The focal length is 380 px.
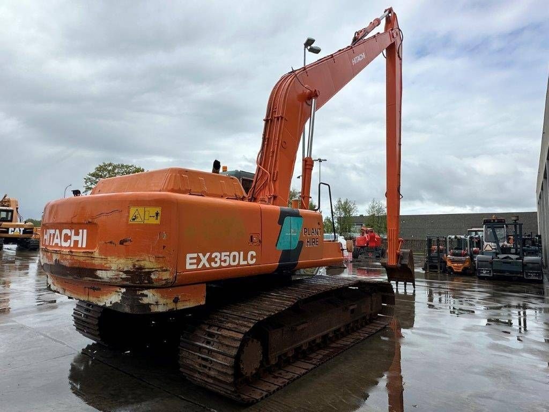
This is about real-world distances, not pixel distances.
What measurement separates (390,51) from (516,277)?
10.7 metres

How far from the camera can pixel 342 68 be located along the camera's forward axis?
741cm

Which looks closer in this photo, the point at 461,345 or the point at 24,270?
the point at 461,345

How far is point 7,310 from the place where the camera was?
786 centimetres

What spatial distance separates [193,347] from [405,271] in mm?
6578

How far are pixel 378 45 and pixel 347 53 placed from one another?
156 cm

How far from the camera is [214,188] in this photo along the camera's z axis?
14.7ft

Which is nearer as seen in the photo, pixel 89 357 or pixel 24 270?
pixel 89 357

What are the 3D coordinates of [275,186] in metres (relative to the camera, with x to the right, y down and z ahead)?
(0.02, -0.28, 5.53)

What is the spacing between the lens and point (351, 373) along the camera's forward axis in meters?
4.68

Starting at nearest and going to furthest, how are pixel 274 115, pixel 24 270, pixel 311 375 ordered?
pixel 311 375, pixel 274 115, pixel 24 270

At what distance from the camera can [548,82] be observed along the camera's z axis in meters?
15.5

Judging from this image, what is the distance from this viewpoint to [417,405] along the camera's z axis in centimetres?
385

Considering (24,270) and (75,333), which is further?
(24,270)

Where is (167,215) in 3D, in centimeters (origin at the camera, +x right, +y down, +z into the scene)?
(-100, 9, 358)

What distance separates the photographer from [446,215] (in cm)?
4962

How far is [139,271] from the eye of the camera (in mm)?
3523

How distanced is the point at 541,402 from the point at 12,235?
29554 millimetres

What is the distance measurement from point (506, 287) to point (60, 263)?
43.5 ft

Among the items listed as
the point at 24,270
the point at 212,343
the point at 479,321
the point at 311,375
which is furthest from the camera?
the point at 24,270

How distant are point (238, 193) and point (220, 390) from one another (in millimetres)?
2236

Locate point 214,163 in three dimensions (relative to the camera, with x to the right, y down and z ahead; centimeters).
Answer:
(-76, -54, 487)

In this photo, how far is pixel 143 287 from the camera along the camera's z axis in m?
3.57
